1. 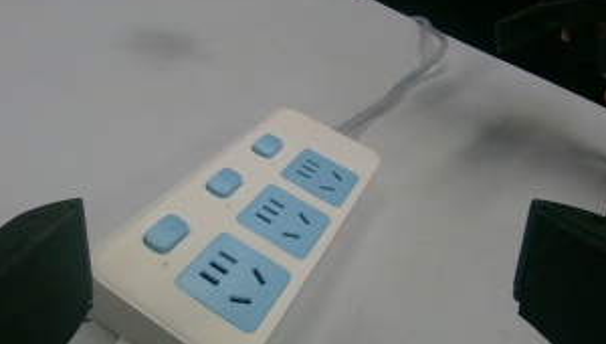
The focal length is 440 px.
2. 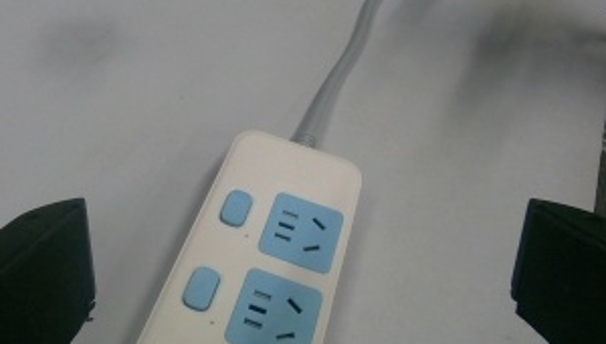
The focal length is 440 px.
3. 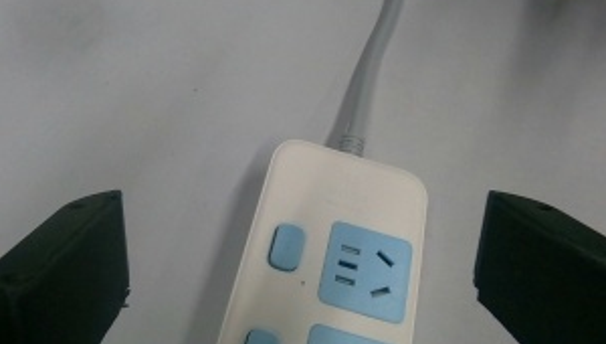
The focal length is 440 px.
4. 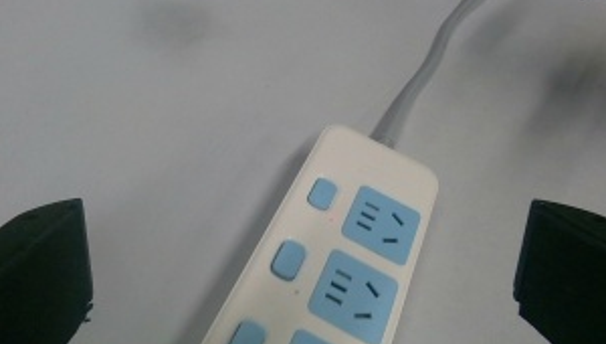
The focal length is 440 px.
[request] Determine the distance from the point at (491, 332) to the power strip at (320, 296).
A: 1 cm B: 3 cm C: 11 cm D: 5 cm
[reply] C: 11 cm
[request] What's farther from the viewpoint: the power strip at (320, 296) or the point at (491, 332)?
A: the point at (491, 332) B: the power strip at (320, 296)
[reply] A: the point at (491, 332)
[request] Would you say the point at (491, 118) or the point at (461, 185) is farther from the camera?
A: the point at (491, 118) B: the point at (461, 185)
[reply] A: the point at (491, 118)
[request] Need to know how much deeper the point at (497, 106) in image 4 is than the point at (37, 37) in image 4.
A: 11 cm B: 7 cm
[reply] B: 7 cm
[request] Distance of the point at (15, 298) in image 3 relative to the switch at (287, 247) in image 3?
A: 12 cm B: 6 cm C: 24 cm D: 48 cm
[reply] A: 12 cm
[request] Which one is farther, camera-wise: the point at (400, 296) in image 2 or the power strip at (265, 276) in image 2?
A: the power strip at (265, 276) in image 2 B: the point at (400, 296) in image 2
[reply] B: the point at (400, 296) in image 2
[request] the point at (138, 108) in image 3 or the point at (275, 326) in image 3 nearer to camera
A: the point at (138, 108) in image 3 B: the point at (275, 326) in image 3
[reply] B: the point at (275, 326) in image 3
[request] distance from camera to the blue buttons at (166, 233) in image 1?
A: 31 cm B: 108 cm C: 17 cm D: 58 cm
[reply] C: 17 cm
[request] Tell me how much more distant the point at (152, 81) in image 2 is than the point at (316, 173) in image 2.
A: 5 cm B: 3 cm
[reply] A: 5 cm
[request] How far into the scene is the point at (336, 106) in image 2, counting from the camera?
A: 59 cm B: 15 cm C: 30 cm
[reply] C: 30 cm
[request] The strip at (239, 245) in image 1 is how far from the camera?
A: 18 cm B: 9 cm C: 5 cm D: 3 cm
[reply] A: 18 cm
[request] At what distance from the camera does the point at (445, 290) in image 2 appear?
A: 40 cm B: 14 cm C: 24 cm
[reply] C: 24 cm
